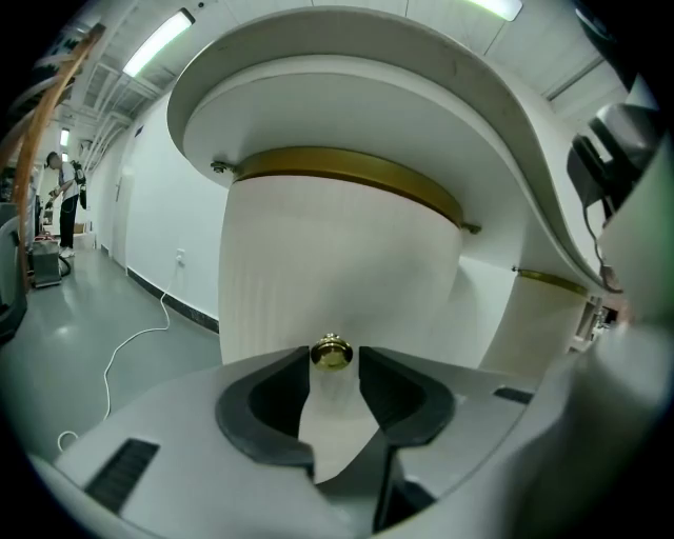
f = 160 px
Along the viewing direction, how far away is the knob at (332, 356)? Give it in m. 0.09 m
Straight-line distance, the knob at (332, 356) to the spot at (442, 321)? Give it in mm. 735 mm
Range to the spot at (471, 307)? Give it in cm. 59 cm
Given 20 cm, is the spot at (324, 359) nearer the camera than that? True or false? True
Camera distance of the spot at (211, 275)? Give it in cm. 81 cm
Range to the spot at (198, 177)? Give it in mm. 747 mm
